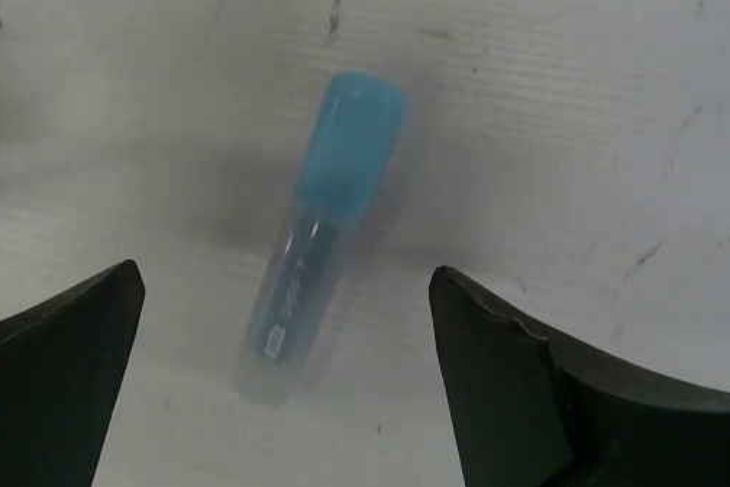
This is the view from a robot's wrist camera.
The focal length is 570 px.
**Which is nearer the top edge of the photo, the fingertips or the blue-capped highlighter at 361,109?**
the blue-capped highlighter at 361,109

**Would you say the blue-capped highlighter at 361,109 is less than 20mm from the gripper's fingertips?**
nope

